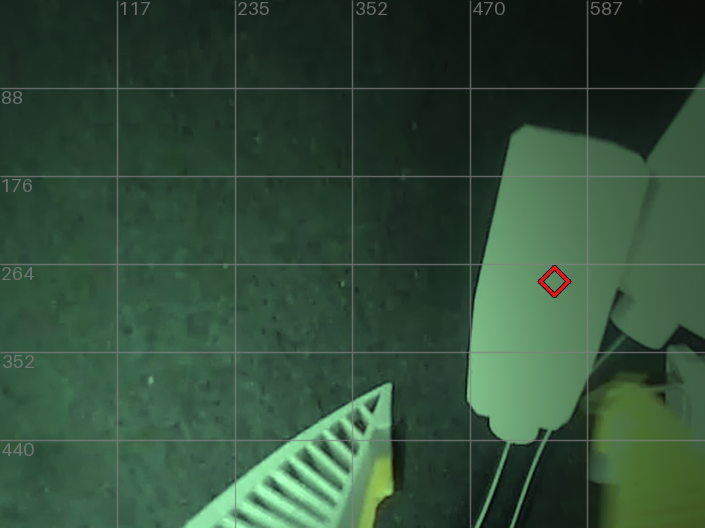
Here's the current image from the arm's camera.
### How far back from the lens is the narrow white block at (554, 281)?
About 0.110 metres from the camera.

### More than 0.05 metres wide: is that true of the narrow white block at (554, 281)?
No

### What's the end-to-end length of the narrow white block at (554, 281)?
That's around 0.057 metres.

